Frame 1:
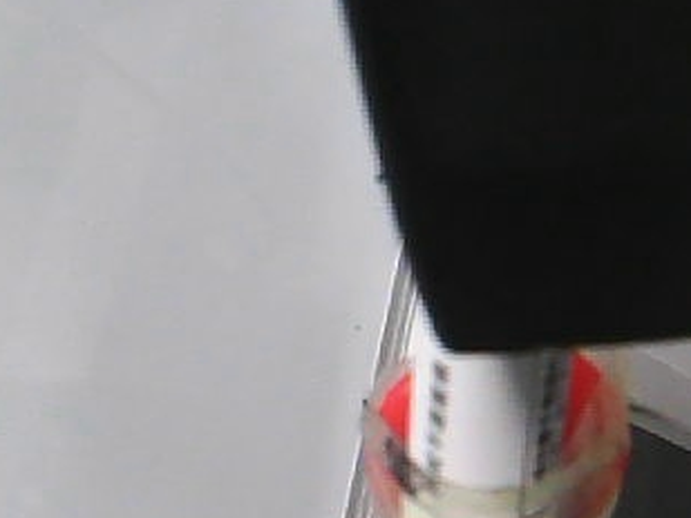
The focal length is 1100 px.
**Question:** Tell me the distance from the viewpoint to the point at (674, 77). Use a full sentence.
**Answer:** The picture puts the point at (674, 77) at a depth of 6.9 centimetres.

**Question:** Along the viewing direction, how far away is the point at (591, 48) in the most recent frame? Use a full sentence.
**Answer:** The distance from the camera to the point at (591, 48) in the most recent frame is 6.8 centimetres.

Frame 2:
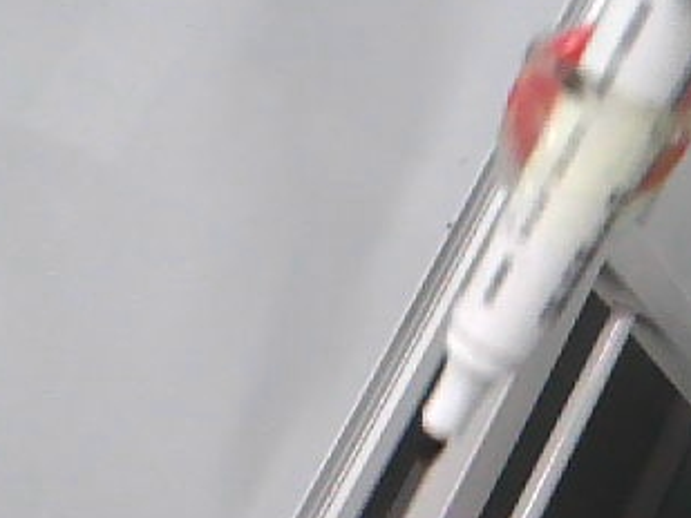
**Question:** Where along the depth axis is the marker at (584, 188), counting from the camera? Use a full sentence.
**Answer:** The distance between the lens and the marker at (584, 188) is 14.4 centimetres.

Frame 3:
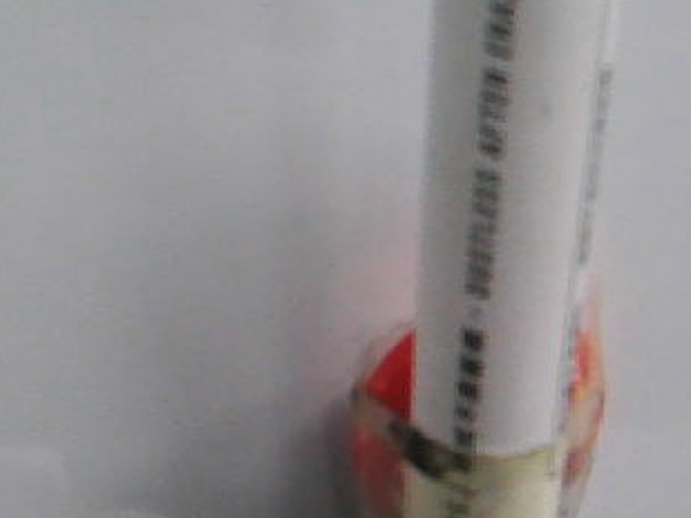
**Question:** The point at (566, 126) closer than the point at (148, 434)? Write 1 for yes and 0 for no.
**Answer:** 1

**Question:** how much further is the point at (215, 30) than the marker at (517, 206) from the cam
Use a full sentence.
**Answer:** The depth gap between the marker at (517, 206) and the farther point at (215, 30) is 3.4 centimetres.

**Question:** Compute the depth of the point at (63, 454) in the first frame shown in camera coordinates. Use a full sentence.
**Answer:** The distance from the camera to the point at (63, 454) in the first frame shown comes out to 22.3 centimetres.

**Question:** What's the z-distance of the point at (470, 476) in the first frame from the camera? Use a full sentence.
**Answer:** The depth at the point at (470, 476) in the first frame is 9.9 centimetres.

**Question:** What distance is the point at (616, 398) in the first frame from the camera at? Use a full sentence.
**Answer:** The estimated depth of the point at (616, 398) in the first frame from the camera is 11.5 centimetres.

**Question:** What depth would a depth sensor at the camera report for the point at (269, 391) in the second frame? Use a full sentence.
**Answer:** Measured from the camera, the point at (269, 391) in the second frame is 27.2 centimetres away.

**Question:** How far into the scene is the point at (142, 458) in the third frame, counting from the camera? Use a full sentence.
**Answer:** Looking through the camera, the point at (142, 458) in the third frame is about 12.9 centimetres away.

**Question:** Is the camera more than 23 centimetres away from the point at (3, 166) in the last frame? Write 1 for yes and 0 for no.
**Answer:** 0

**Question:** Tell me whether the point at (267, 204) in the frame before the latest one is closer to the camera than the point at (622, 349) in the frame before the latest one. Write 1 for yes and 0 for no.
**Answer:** 1

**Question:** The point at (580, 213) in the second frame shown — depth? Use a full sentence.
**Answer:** The range from the camera to the point at (580, 213) in the second frame shown is 14.6 centimetres.

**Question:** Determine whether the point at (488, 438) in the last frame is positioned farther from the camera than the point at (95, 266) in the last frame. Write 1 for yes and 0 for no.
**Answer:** 0

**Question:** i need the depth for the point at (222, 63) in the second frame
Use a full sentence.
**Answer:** The distance from the camera to the point at (222, 63) in the second frame is 24.5 centimetres.

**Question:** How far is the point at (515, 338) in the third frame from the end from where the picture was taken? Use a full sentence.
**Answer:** From where the picture was taken, the point at (515, 338) in the third frame from the end is about 8.5 centimetres away.

